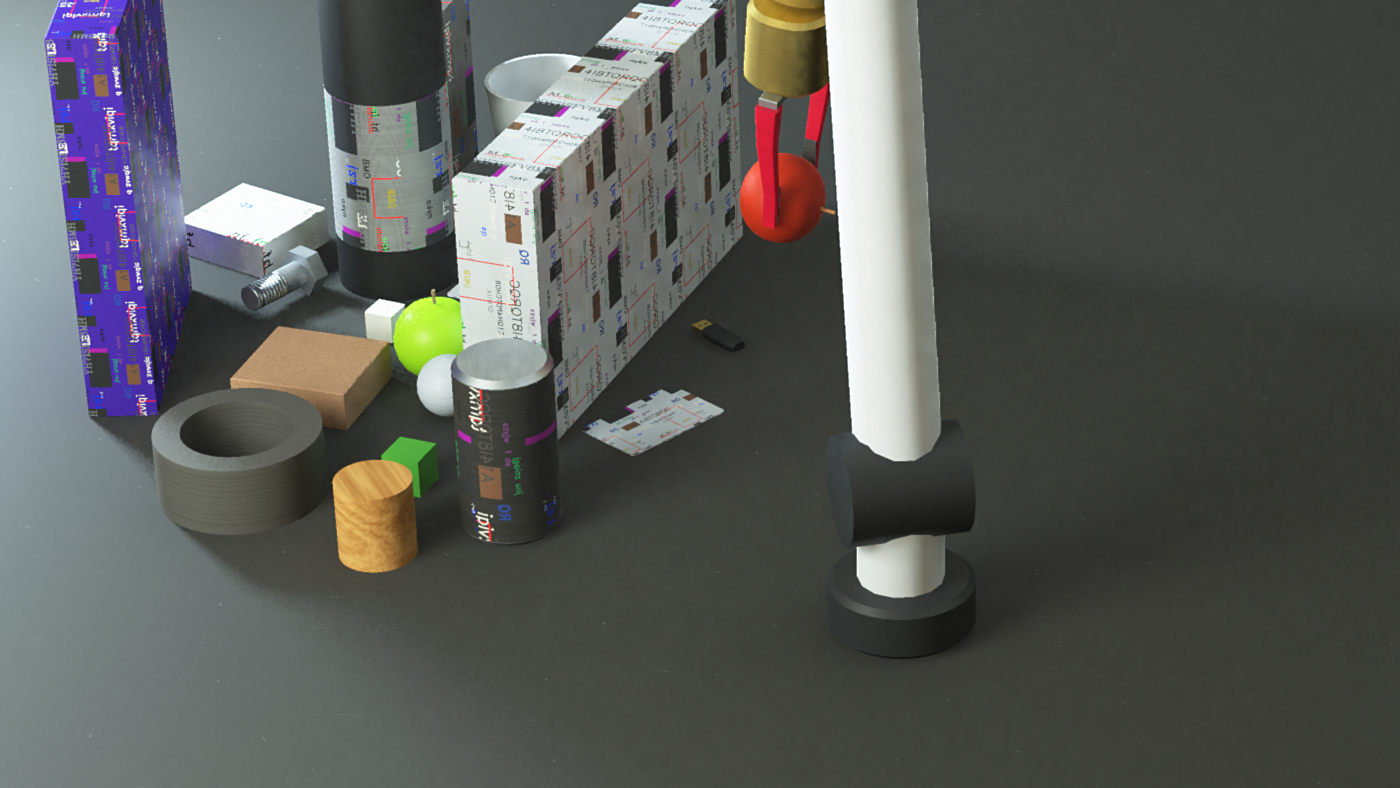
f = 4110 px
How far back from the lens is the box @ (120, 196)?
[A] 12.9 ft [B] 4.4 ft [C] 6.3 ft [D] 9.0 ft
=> [D] 9.0 ft
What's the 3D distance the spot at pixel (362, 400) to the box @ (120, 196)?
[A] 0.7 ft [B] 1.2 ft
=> [A] 0.7 ft
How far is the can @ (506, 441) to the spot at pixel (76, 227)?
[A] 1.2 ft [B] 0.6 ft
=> [A] 1.2 ft
